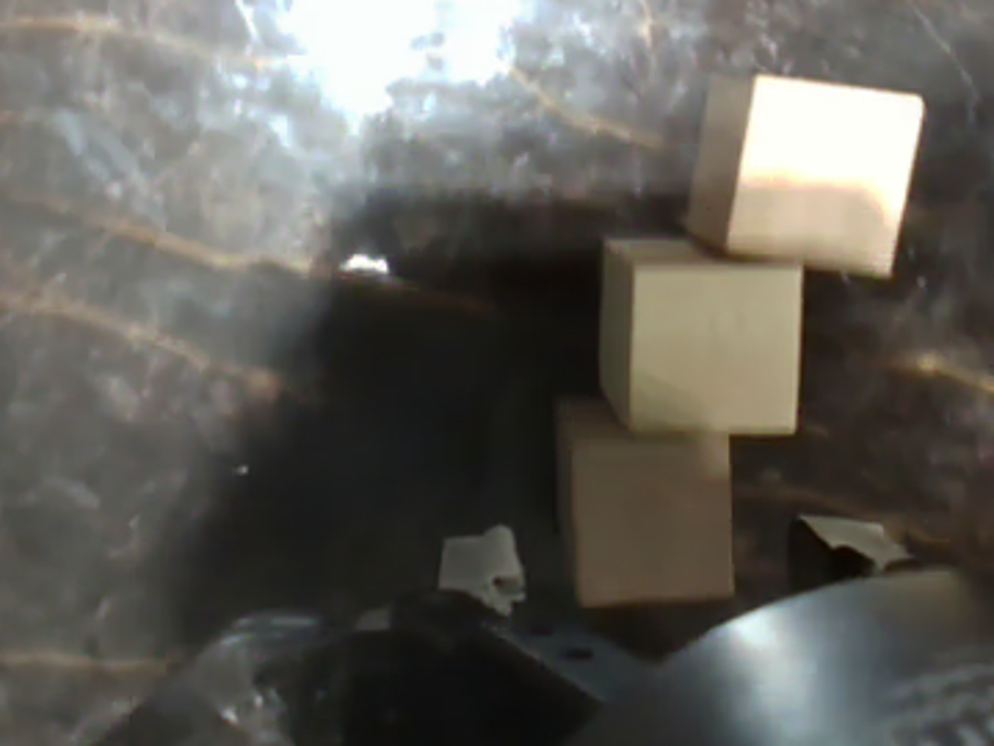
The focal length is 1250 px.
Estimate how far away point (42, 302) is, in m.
0.24
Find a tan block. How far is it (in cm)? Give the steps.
Pixel: (644, 484)
Endpoints: (562, 504), (731, 499)
Apparent size = √((731 - 562)² + (504 - 499)²) = 169 px
Actual size ≈ 3.0 cm
Distance = focal length × actual size / apparent size = 1250 × 3.0 / 169 = 22.2 cm
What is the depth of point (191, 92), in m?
0.24
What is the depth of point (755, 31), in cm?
24.0
